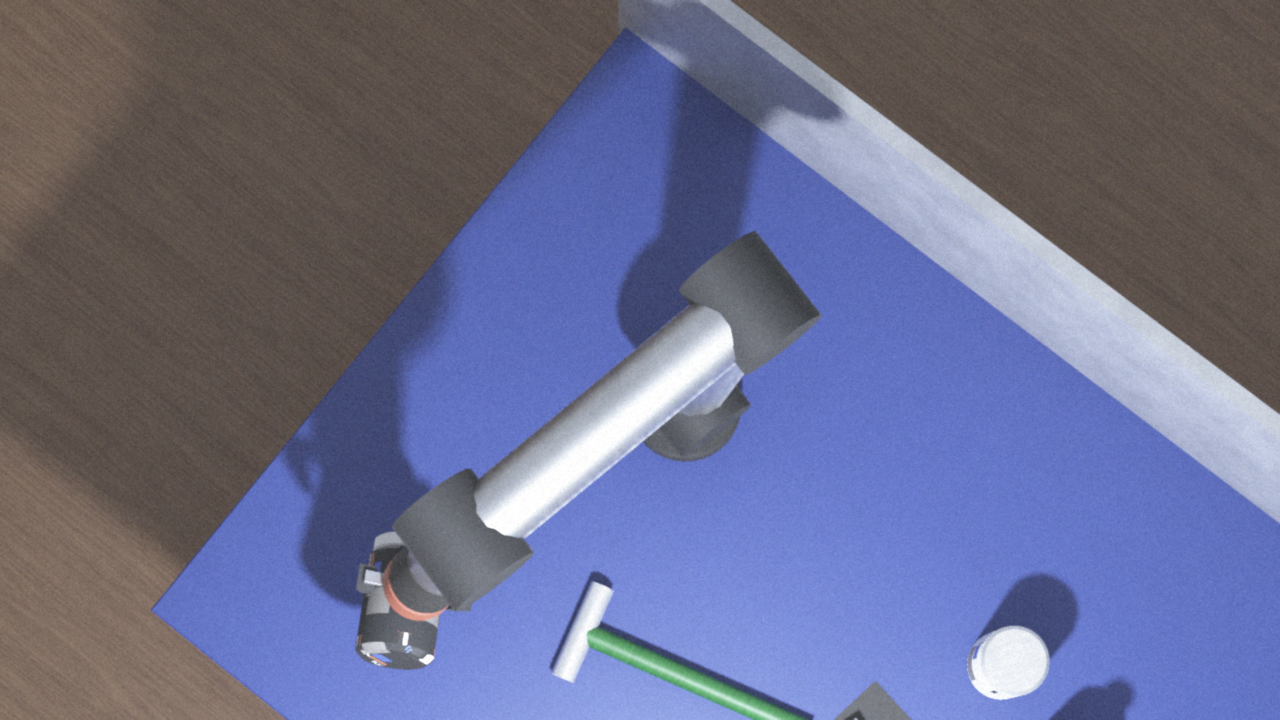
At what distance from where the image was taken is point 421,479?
2892mm

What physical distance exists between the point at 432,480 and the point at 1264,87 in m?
1.497

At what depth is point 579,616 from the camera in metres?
2.846

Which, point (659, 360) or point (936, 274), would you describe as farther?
point (936, 274)

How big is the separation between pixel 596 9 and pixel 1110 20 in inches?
29.21

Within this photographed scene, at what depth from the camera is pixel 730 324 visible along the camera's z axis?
247.0 centimetres

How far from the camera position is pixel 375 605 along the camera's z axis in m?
2.684

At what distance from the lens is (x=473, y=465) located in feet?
9.499

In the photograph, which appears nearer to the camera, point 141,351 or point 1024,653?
point 1024,653

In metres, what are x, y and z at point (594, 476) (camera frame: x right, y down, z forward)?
(-0.044, 0.112, 2.497)

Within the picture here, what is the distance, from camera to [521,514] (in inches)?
97.64

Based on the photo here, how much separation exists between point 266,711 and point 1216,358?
1.416 meters

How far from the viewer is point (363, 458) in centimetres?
289.5

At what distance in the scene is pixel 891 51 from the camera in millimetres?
3723

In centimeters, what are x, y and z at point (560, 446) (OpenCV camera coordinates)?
(-7.6, 8.3, 247.6)

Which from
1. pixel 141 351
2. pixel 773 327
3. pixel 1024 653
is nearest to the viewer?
pixel 773 327

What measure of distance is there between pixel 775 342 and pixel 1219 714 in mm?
770

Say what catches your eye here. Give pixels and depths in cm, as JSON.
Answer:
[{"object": "can", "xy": [1008, 662], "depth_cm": 275.6}]
